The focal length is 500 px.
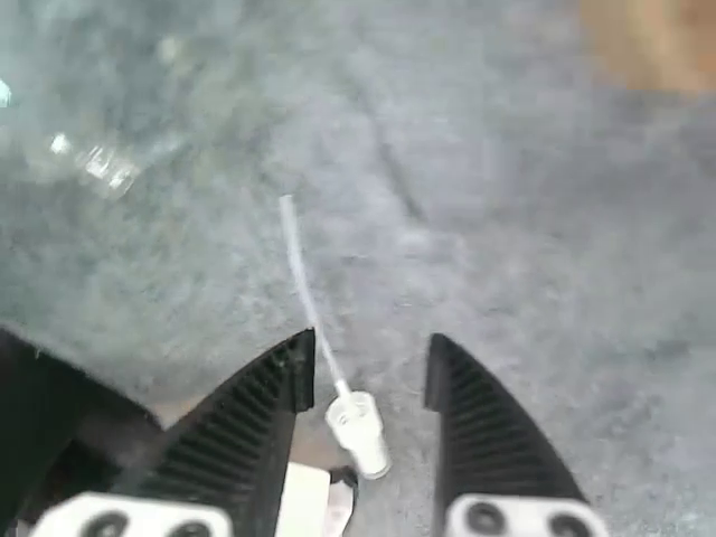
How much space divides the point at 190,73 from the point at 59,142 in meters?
0.058

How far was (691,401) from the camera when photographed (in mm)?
245

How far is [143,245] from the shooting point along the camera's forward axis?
20.9 cm

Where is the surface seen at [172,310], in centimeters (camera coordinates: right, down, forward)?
(-8.7, 1.8, 22.3)

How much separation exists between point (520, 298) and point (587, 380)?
0.057 meters

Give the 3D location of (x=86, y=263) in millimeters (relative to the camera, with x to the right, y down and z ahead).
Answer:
(-119, -3, 213)

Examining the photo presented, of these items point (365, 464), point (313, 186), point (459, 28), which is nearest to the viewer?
point (459, 28)

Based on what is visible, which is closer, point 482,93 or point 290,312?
point 482,93

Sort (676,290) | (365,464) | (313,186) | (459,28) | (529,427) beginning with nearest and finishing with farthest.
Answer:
(529,427)
(459,28)
(313,186)
(676,290)
(365,464)

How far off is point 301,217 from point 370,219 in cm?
2.8

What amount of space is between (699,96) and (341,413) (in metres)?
0.197

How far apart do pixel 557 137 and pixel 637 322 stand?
0.311 ft

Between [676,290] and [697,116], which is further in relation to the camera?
[676,290]

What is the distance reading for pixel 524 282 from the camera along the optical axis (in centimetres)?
21.7

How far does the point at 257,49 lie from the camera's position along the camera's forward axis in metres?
0.176

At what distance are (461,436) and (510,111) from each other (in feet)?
0.434

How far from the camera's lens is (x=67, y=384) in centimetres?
23.2

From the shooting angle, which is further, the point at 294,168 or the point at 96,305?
the point at 96,305

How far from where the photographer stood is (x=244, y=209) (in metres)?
0.201

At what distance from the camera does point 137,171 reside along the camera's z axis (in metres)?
0.194

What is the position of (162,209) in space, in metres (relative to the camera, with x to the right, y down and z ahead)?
(-0.082, -0.024, 0.201)

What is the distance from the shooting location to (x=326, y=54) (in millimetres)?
178

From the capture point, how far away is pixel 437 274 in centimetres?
21.4
